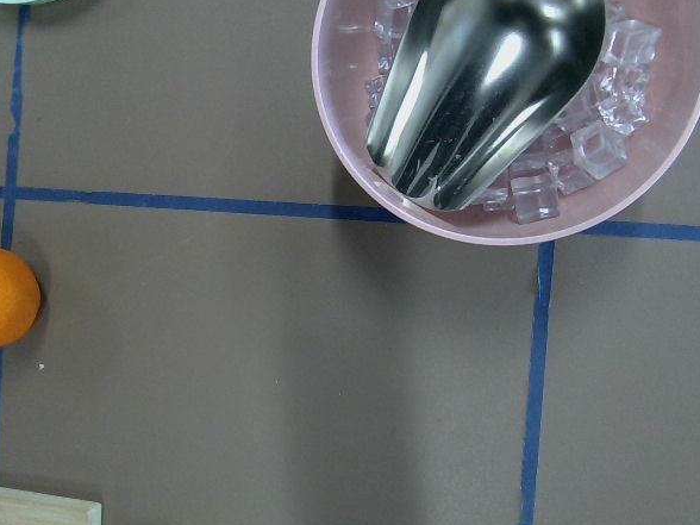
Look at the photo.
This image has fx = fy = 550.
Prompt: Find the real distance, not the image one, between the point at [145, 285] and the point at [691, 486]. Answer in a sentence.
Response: That's roughly 40.2 cm.

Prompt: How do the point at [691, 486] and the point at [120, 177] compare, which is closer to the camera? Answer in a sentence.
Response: That's the point at [691, 486].

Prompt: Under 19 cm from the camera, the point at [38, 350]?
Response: Nope

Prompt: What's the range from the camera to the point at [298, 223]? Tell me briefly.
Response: Depth: 39.7 cm.

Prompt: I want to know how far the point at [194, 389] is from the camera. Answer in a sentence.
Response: The camera is 40.9 cm from the point at [194, 389].

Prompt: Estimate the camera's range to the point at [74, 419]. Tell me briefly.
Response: Estimated at 42.4 cm.

